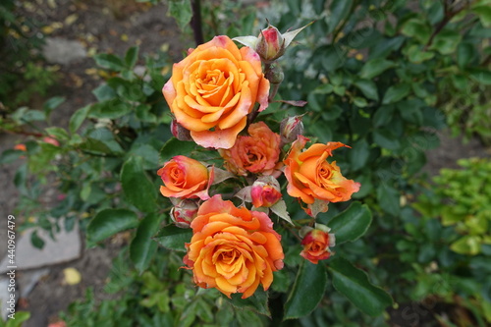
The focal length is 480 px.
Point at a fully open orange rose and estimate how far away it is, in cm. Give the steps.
Position in the image: (216, 91)
Opposite edges: (193, 139), (237, 47)
Span in pixels = √((237 − 193)² + (139 − 47)²) = 102 px
Real span ≈ 7.1 cm
Distance = focal length × real span ÷ span in pixels = 480 × 7.1 ÷ 102 = 33.4 cm
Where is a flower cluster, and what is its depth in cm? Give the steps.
Position in the image: (245, 163)
Opposite edges: (226, 37), (253, 293)
Span in pixels = √((253 − 226)² + (293 − 37)²) = 257 px
Real span ≈ 18.1 cm
Distance = focal length × real span ÷ span in pixels = 480 × 18.1 ÷ 257 = 33.8 cm
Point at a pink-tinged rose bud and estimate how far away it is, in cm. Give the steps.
Position in the image: (186, 179)
Opposite edges: (157, 174), (211, 183)
Span in pixels = √((211 − 157)² + (183 − 174)²) = 55 px
Real span ≈ 3.9 cm
Distance = focal length × real span ÷ span in pixels = 480 × 3.9 ÷ 55 = 34.0 cm
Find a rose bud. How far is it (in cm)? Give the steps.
Position in the image: (316, 243)
Opposite edges: (314, 263), (319, 224)
Span in pixels = √((319 − 314)² + (263 − 224)²) = 39 px
Real span ≈ 3.1 cm
Distance = focal length × real span ÷ span in pixels = 480 × 3.1 ÷ 39 = 38.2 cm
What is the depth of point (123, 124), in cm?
56.7
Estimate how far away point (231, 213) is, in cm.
33.3
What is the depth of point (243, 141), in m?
0.36
